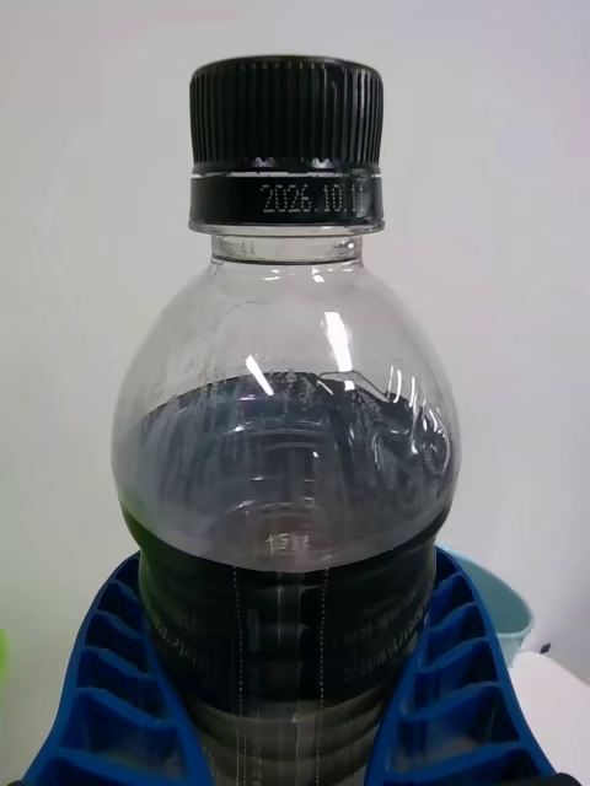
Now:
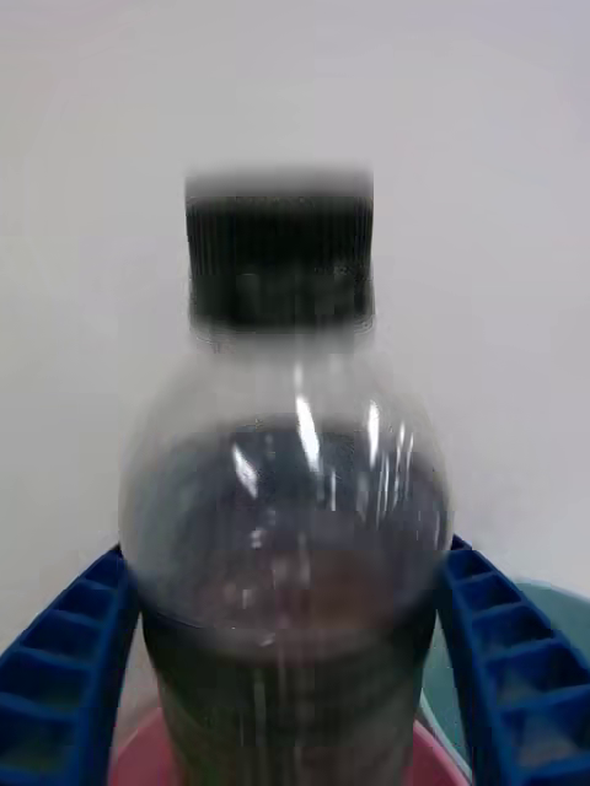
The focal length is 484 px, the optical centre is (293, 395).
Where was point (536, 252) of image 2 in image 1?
[456, 360]
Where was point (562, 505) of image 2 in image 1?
[459, 504]
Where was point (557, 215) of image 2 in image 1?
[467, 345]
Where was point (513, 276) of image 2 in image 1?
[445, 369]
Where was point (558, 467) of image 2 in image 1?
[459, 479]
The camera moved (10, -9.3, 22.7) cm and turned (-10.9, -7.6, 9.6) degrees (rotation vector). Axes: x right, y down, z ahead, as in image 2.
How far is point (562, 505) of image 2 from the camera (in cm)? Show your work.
In image 1: (459, 504)
Lens distortion: small
With the camera's turn undone = (459, 504) rotated by (10.9, 7.6, -9.6) degrees = (539, 378)
Parallax in y = 378 - 505 = -127 px
Pixels from centre = 378 - 395 = -17 px
Depth = (focal length * move down - pixels from centre * move ahead) / parallax = (484 * (-9.3) - (-17) * 22.7) / (-127) = (-4501.2 - (-385.9)) / (-127) = -4115.3 / (-127) = 32.4 cm
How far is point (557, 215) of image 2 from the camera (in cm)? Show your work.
In image 1: (467, 345)
Lens distortion: small
With the camera's turn undone = (467, 345) rotated by (10.9, 7.6, -9.6) degrees = (533, 205)
Parallax in x = 533 - 557 = -24 px
Pixels from centre = 533 - 293 = 240 px
Depth = (focal length * move right - pixels from centre * move ahead) / parallax = (484 * 10 - 240 * 22.7) / (-24) = (4840 - 5448) / (-24) = -608 / (-24) = 25.3 cm
